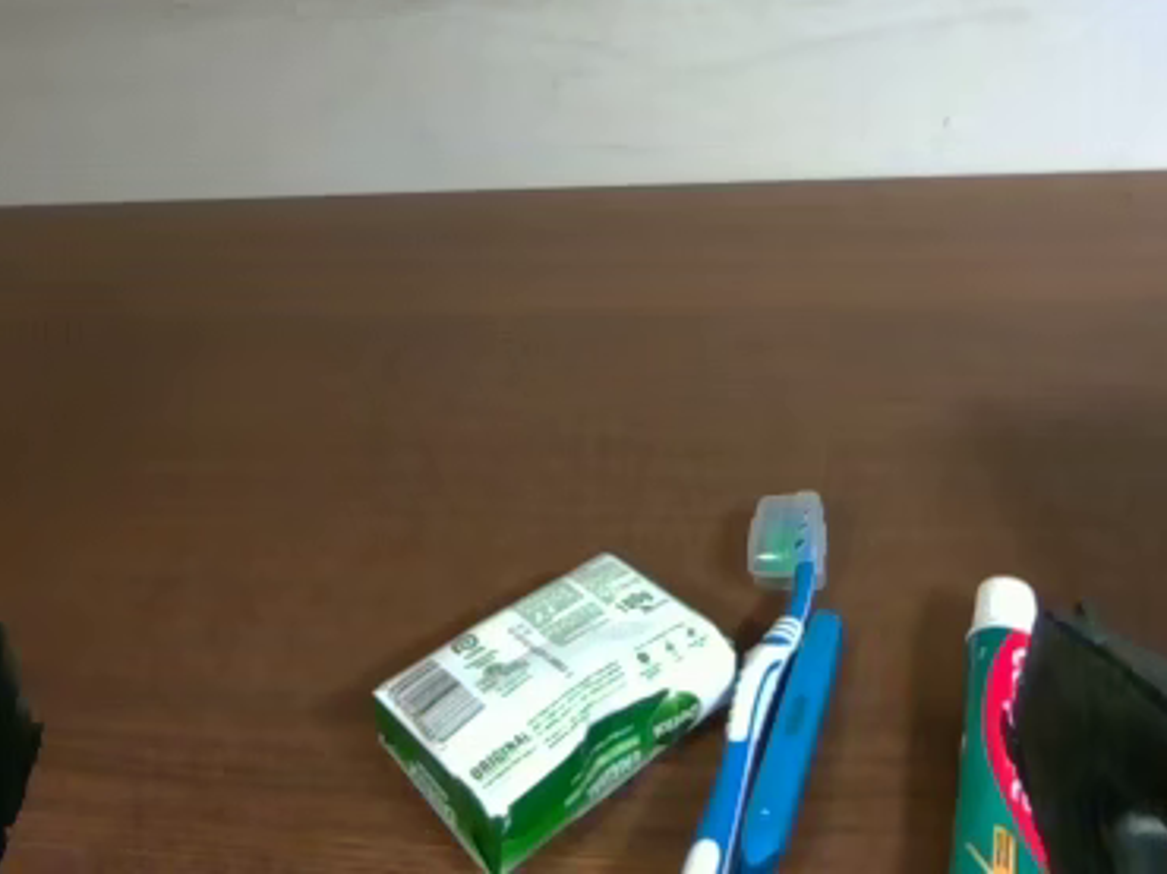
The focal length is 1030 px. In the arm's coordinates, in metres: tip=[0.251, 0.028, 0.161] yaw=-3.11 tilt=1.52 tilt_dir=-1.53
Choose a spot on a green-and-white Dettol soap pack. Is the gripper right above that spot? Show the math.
Green-and-white Dettol soap pack: pixel (544, 705)
Spot straight below the gripper: below the picture
Offset right in the picture ≈ -0.008 m
Offset up in the picture ≈ 0.110 m
Picture right, in the arm's axes = (cos(yaw), sin(yaw)) = (cos(-3.11), sin(-3.11)) = (-1.000, -0.032)
Picture up, in the arm's axes = (-sin(yaw), cos(yaw)) = (0.032, -1.000)
Move = offset right × picture right + offset up × picture up = -0.008 × (-1.000, -0.032) + 0.110 × (0.032, -1.000) = (0.012, -0.110) m
Target = tip + move = (0.251, 0.028) + (0.012, -0.110) = (0.263, -0.082) m
Length of the move = √(0.012² + (-0.110)²) = 0.111 m
Lined up (within 0.02 m)? 0.111 ≥ 0.02, so no
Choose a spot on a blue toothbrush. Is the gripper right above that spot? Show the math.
Blue toothbrush: pixel (790, 528)
Spot straight below the gripper: below the picture
Offset right in the picture ≈ 0.072 m
Offset up in the picture ≈ 0.190 m
Picture right, in the arm's axes = (cos(yaw), sin(yaw)) = (cos(-3.11), sin(-3.11)) = (-1.000, -0.032)
Picture up, in the arm's axes = (-sin(yaw), cos(yaw)) = (0.032, -1.000)
Move = offset right × picture right + offset up × picture up = 0.072 × (-1.000, -0.032) + 0.190 × (0.032, -1.000) = (-0.066, -0.192) m
Target = tip + move = (0.251, 0.028) + (-0.066, -0.192) = (0.185, -0.164) m
Length of the move = √((-0.066)² + (-0.192)²) = 0.203 m
Lined up (within 0.02 m)? 0.203 ≥ 0.02, so no
